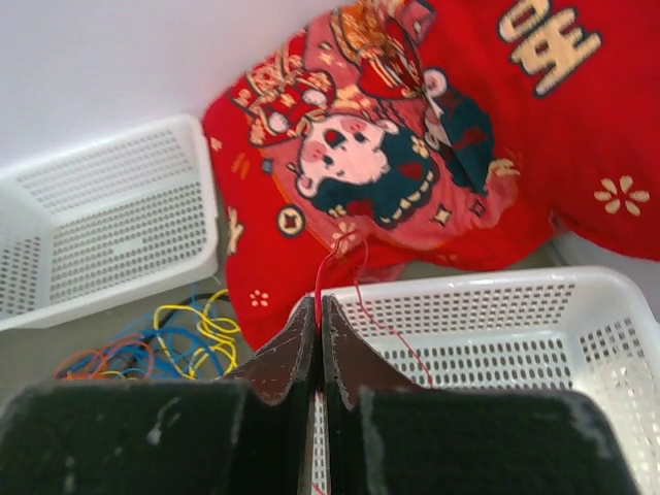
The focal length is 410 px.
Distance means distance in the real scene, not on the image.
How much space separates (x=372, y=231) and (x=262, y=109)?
20.4cm

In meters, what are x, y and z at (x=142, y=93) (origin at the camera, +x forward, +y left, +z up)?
(0.575, 0.268, 0.226)

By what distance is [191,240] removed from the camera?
2.019 ft

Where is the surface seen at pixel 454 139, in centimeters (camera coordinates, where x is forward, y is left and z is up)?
(43.1, -13.3, 11.9)

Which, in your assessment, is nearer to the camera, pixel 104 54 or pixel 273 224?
pixel 273 224

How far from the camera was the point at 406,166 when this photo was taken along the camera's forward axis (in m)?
0.458

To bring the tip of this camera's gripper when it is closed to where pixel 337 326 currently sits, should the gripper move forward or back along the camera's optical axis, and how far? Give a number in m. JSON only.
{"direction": "back", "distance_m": 0.039}

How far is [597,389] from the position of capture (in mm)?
427

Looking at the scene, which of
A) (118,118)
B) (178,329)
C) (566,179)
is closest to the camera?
(566,179)

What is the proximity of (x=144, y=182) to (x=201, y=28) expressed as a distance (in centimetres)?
26.2

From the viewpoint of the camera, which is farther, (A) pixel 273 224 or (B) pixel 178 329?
(B) pixel 178 329

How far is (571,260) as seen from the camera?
0.509 metres

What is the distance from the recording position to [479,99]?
38.6 centimetres

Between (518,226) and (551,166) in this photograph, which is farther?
(518,226)

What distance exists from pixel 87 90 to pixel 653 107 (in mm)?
635

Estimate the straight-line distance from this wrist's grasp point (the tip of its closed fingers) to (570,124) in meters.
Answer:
0.306

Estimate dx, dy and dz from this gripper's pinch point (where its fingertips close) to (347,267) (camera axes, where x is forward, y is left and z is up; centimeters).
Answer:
(37.9, -2.6, -0.2)

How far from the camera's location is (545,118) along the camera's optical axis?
0.347 metres

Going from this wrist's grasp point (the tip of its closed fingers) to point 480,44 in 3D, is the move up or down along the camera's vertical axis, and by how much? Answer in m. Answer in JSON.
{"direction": "up", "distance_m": 0.204}

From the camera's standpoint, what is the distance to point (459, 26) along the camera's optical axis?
0.366m

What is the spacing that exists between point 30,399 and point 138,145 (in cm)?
66.4

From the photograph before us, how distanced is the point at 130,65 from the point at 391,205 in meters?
0.397

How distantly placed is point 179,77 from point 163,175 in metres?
0.163

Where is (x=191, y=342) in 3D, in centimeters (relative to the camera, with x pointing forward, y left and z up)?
(53.9, 18.5, -12.3)

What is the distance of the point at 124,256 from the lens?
621mm

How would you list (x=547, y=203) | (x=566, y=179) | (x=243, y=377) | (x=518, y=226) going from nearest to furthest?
(x=243, y=377)
(x=566, y=179)
(x=547, y=203)
(x=518, y=226)

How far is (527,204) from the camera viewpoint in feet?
1.571
